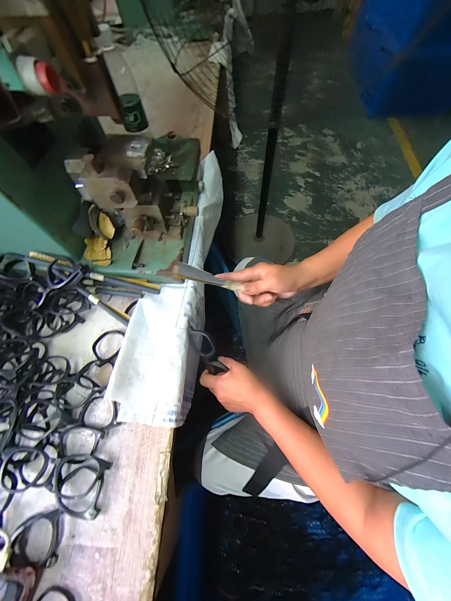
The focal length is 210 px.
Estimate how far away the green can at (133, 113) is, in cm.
54.0
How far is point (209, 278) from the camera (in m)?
0.328
